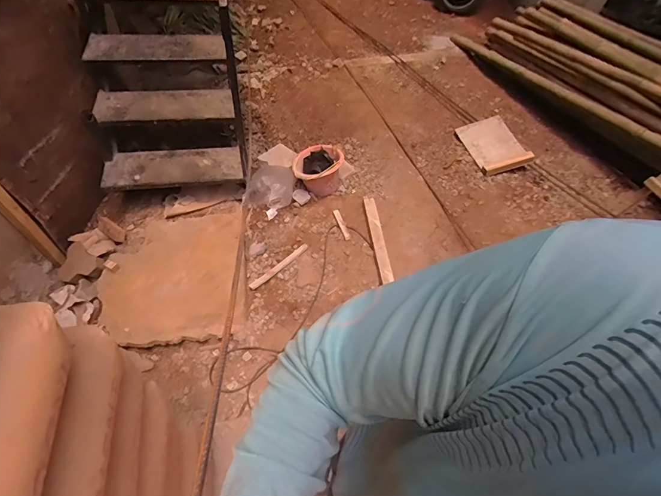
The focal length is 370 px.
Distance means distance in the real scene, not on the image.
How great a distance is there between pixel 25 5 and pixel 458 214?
84.48 inches

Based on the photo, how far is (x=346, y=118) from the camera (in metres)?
2.345

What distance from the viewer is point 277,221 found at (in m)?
1.937

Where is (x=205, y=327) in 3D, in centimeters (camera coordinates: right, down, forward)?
(-51.4, 32.4, 149.1)

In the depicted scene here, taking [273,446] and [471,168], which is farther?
[471,168]

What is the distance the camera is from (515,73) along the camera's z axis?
2.183 meters

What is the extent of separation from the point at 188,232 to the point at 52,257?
2.157 feet

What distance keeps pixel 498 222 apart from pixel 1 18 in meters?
2.279

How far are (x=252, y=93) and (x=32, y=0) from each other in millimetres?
1094

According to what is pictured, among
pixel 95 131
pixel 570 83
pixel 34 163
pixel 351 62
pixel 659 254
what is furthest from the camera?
pixel 351 62

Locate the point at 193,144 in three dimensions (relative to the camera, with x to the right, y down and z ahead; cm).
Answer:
(-83.5, -62.9, 220.9)

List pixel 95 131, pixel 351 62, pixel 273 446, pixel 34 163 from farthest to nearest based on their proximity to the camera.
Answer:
pixel 351 62
pixel 95 131
pixel 34 163
pixel 273 446

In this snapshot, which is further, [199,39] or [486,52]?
[486,52]

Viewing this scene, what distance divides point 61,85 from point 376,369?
2.097m

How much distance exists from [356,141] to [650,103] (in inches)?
53.81

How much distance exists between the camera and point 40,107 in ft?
5.065

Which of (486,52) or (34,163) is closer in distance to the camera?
(34,163)

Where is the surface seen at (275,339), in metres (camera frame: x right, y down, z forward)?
(-0.237, 0.394, 1.577)

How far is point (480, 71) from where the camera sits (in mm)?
2399

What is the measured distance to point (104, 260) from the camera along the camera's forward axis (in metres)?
1.733

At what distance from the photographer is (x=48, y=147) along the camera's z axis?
1.545 metres

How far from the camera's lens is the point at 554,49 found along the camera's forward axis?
192.9cm

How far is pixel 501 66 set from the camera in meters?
2.302
